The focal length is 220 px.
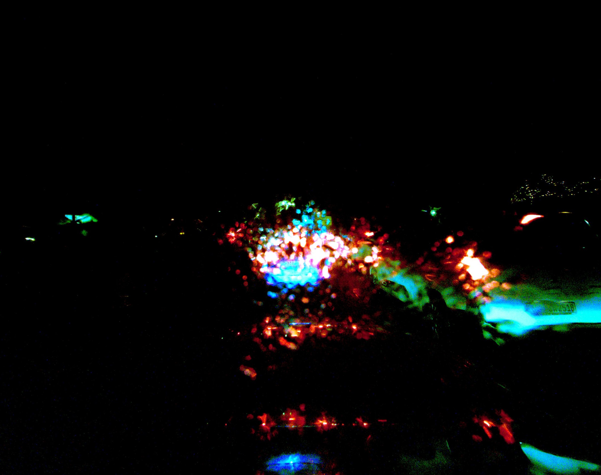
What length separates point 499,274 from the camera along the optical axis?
8.59 ft

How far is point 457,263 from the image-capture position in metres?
2.83

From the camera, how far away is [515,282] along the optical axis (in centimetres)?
258

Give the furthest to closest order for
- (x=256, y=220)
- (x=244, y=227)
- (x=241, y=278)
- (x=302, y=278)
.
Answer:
(x=244, y=227) → (x=256, y=220) → (x=241, y=278) → (x=302, y=278)

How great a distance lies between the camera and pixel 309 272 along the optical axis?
18.7 ft

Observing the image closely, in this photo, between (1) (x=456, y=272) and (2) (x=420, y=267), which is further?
(2) (x=420, y=267)

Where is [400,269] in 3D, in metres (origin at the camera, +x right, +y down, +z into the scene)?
(1.87, 0.64, 4.37)

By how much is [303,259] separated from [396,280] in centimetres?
230

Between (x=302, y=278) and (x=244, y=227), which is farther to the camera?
(x=244, y=227)

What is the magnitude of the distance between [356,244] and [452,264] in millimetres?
7065

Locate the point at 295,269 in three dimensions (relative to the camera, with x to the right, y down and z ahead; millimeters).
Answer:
(-229, 831, 5701)

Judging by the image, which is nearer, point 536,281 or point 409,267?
point 536,281

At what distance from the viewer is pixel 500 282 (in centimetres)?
260

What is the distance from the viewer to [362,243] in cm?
986

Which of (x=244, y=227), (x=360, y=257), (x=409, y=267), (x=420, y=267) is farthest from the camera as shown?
(x=244, y=227)

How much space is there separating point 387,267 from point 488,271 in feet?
8.14

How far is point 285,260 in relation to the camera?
225 inches

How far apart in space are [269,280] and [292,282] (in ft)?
1.93

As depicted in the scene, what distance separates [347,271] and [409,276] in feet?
19.9

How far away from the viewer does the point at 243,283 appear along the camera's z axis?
7593mm

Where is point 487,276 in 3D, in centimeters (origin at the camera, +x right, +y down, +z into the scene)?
(214, 47, 264)

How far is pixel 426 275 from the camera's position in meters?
3.48

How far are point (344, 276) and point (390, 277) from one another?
394 centimetres
